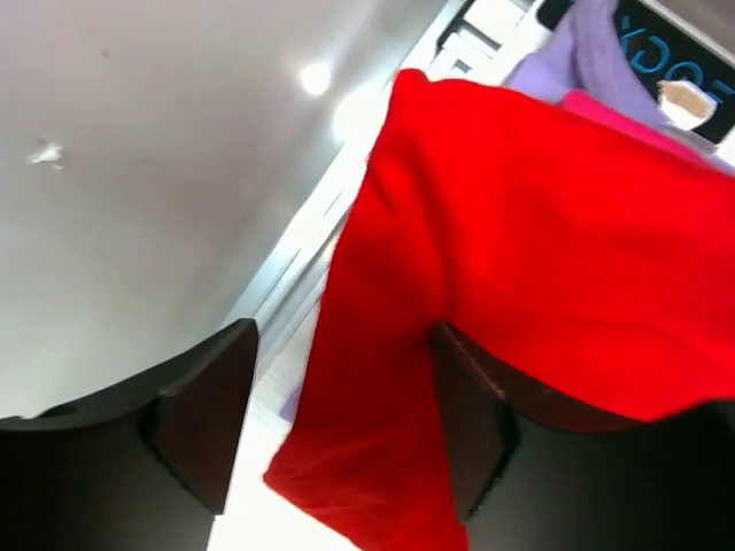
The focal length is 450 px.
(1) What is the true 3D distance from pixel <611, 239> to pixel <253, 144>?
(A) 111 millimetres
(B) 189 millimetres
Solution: B
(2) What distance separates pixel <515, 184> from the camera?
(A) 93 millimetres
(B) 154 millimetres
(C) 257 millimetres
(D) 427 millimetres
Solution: B
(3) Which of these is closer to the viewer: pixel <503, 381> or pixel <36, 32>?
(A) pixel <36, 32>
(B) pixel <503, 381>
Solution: B
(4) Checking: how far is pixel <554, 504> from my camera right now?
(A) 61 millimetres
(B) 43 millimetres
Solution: A
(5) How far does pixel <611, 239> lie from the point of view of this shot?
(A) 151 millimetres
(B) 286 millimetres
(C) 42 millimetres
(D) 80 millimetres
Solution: A
